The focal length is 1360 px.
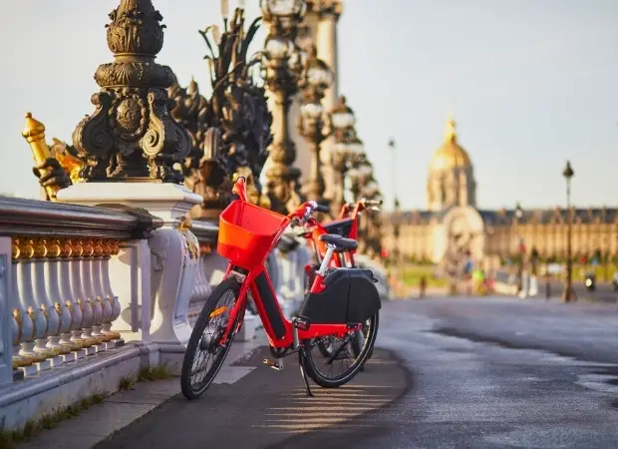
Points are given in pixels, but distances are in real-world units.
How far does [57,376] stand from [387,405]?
2088mm

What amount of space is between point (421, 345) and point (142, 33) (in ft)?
18.1

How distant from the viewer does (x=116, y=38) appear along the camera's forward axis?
1013cm

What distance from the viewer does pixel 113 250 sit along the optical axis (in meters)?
9.29

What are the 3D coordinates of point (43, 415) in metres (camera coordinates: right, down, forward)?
(-1.37, 0.98, 7.03)

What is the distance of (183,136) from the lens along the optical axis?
10.6m

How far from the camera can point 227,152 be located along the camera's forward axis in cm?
1928

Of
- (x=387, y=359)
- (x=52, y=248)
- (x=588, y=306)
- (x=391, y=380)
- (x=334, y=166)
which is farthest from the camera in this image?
(x=334, y=166)

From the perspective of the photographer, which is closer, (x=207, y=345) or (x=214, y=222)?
(x=207, y=345)

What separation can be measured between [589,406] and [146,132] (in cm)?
402

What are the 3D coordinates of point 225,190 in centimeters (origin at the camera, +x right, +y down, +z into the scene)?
(-104, -43, 1702)

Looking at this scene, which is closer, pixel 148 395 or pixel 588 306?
pixel 148 395

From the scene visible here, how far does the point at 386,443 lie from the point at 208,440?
88cm

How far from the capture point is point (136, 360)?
30.5ft

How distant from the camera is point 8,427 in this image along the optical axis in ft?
21.3

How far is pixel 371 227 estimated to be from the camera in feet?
259

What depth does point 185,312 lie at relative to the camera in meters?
10.4

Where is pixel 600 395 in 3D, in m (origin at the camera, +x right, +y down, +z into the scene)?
(1.87, 1.09, 8.73)

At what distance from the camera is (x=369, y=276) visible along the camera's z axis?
9711 millimetres

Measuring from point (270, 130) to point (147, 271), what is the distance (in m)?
11.5

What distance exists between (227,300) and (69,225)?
1114 millimetres

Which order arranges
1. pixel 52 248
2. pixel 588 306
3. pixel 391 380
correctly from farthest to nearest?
pixel 588 306
pixel 391 380
pixel 52 248
